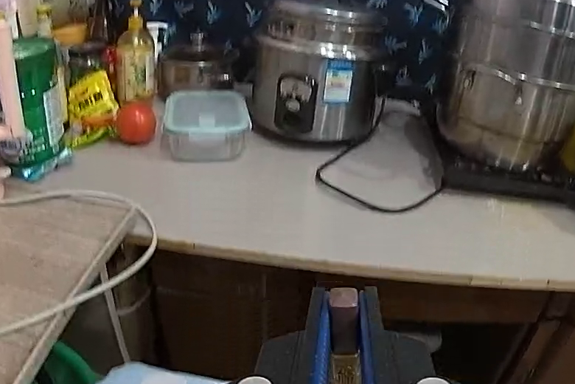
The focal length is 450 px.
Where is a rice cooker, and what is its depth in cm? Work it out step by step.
Position in the image: (317, 79)
Edge pixels: (255, 63), (379, 77)
Span in the image = √((379 - 255)² + (77 - 63)²) = 125 px
Physical span ≈ 22.6 cm
Depth = focal length · physical span / span in the image = 450 · 22.6 / 125 = 81.4 cm
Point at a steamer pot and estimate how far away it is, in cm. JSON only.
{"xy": [520, 72], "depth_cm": 66.8}
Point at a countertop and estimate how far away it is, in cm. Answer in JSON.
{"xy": [284, 212], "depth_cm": 64.2}
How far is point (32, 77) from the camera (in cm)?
54.0
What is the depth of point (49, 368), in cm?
51.5
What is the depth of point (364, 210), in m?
0.674
